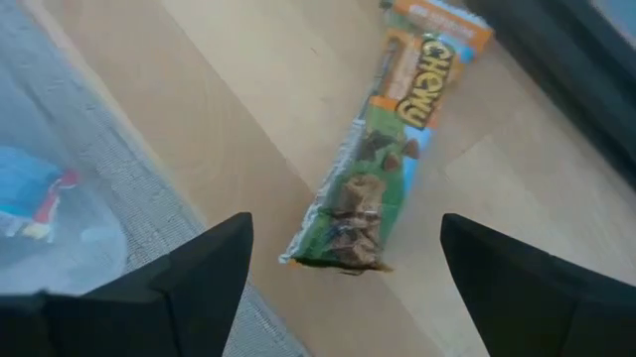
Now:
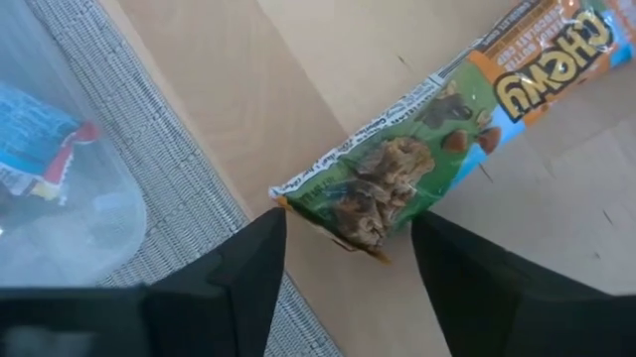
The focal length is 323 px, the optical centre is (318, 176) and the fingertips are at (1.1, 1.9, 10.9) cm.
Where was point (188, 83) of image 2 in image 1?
[155, 131]
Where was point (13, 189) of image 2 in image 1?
[7, 232]
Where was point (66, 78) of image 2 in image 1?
[50, 134]
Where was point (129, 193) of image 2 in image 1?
[110, 227]
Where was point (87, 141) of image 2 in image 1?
[71, 185]
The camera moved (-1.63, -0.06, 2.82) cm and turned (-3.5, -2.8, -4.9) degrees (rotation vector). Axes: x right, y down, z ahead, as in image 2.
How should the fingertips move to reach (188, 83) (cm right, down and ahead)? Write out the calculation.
Same point in image 1: (155, 131)
Lens distortion: small
Corrected for the turn = (155, 131) rotated by (3.5, 2.8, 4.9) degrees = (178, 99)
Parallax in y = 99 - 83 = 16 px
Pixels from centre = 99 - 176 = -77 px
Depth = (focal length * move down - pixels from centre * move ahead) / parallax = (323 * (-0.06) - (-77) * 2.82) / 16 = (-19.38 - (-217.14)) / 16 = 197.76 / 16 = 12.4 cm
Right of the camera = (x - centre x) * depth / focal length = (188 - 318) * 12.4 / 323 = -5.0 cm
Down from the camera = (y - centre y) * depth / focal length = (83 - 176) * 12.4 / 323 = -3.6 cm
Offset = (right, down, depth) - fingertips = (-5.0, -3.6, 12.4) - (1.1, 1.9, 10.9) = (-6.1, -5.5, 1.5) cm
Would closing now pinch that exact spot? no
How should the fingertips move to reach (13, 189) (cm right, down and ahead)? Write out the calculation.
Same point in image 1: (7, 232)
Lens distortion: small
Corrected for the turn = (7, 232) rotated by (3.5, 2.8, 4.9) degrees = (35, 185)
Parallax in x = 35 - 13 = 22 px
Pixels from centre = 35 - 318 = -283 px
Depth = (focal length * move right - pixels from centre * move ahead) / parallax = (323 * (-1.63) - (-283) * 2.82) / 22 = (-526.49 - (-798.06)) / 22 = 271.57 / 22 = 12.3 cm
Right of the camera ~ -11.8 cm
Down from the camera ~ 0.5 cm
Offset = (right, down, depth) - fingertips = (-11.8, 0.5, 12.3) - (1.1, 1.9, 10.9) = (-12.9, -1.4, 1.4) cm
Would closing now pinch that exact spot? no
